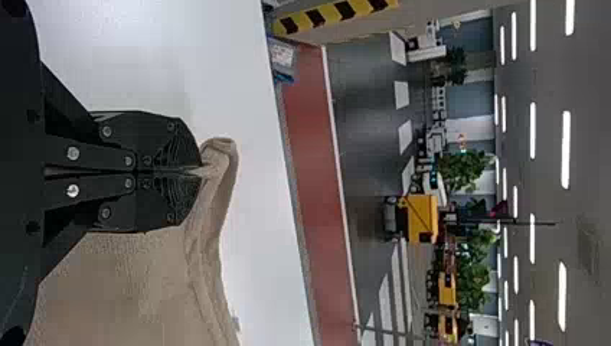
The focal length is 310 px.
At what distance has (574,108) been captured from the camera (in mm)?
4647

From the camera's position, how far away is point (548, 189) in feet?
19.910

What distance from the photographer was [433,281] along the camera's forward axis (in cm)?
871.8

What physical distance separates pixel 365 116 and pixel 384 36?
225.3 centimetres

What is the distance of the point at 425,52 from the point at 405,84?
48.82 inches

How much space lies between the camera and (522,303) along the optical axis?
8623 millimetres

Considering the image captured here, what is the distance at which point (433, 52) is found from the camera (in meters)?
8.025

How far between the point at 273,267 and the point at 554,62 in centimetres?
701.5

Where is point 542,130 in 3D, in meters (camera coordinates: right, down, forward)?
(4.873, -0.848, 6.357)

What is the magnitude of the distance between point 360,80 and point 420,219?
221.7 centimetres

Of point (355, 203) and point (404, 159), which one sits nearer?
point (355, 203)

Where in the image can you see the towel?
[208, 238]

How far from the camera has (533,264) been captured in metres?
7.395

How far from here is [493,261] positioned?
12.523 m

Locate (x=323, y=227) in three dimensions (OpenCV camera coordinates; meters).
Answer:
(0.152, 0.473, 2.672)

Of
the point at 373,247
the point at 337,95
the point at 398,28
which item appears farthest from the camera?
the point at 373,247

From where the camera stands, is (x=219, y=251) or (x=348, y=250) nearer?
(x=219, y=251)

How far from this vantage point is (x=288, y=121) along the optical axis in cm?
219.3
